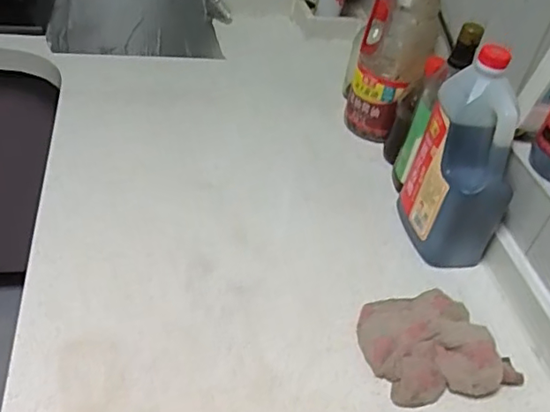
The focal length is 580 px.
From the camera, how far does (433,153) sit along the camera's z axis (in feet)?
2.408

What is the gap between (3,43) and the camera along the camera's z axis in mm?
1155

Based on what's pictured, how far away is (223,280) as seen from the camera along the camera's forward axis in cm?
70.1

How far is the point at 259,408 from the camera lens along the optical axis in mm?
583

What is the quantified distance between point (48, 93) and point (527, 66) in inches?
34.60

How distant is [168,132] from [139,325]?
1.379ft

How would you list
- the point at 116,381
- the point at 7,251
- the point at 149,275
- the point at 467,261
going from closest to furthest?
the point at 116,381 → the point at 149,275 → the point at 467,261 → the point at 7,251

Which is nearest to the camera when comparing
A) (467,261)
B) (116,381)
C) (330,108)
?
(116,381)

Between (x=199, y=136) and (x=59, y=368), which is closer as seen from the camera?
(x=59, y=368)

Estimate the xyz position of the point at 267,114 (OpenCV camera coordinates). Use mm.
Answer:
(-13, -167, 1043)

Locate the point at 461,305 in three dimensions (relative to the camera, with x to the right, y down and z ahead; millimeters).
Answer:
(226, 121, 706)

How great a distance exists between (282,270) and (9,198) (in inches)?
37.64

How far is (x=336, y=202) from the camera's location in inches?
34.37

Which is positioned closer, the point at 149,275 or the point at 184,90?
the point at 149,275

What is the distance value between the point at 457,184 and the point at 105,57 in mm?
739

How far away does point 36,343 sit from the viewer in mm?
606

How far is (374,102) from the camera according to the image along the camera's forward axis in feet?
3.103

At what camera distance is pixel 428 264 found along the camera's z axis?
0.770 m

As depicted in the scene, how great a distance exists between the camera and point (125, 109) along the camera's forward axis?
1006mm

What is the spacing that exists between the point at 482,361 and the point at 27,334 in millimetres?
491

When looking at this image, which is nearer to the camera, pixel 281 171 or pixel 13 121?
pixel 281 171

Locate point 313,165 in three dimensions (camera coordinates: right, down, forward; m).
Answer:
(0.064, -0.067, 0.946)

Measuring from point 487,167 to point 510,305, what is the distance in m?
0.199
